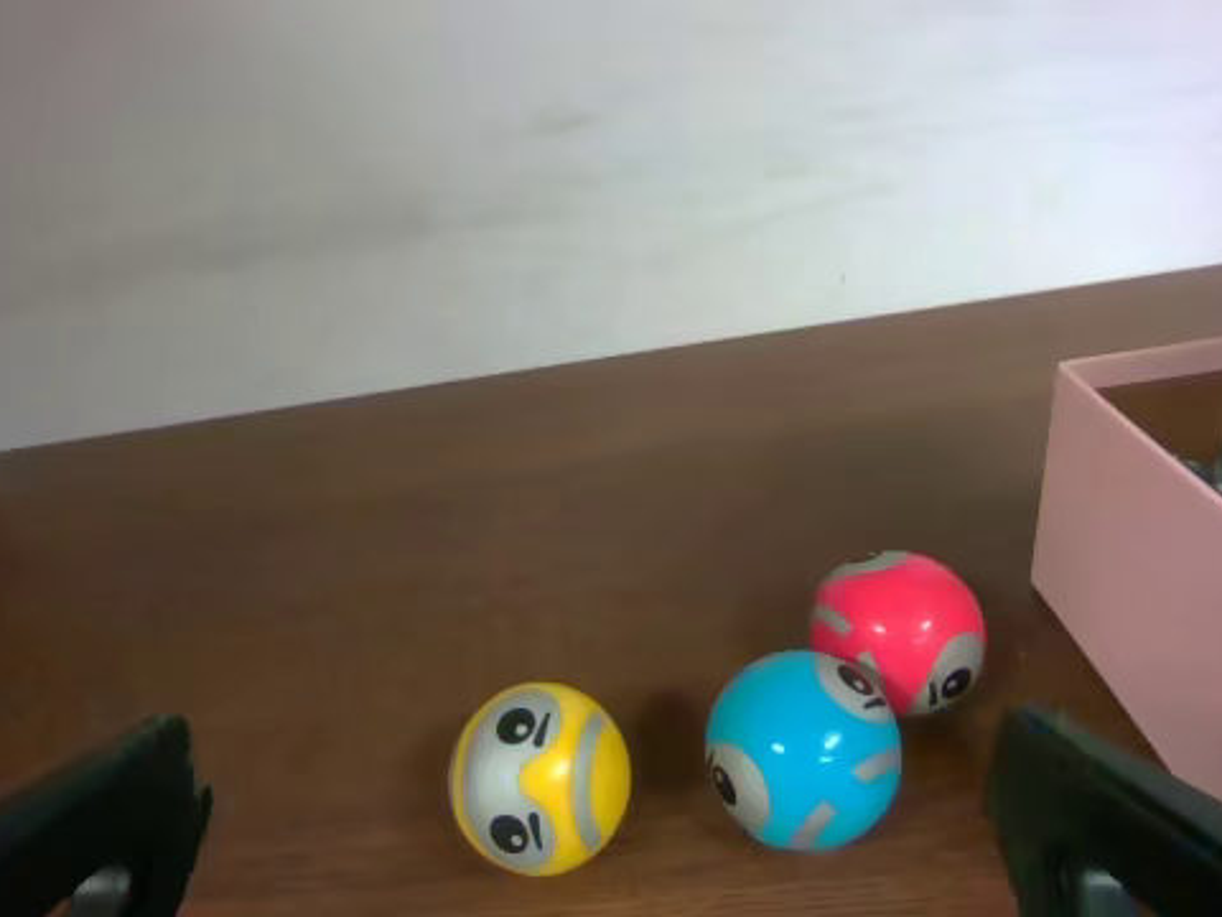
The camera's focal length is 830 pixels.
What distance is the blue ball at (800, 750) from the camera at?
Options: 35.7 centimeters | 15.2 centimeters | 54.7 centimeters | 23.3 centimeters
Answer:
23.3 centimeters
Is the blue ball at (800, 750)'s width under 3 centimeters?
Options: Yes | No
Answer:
No
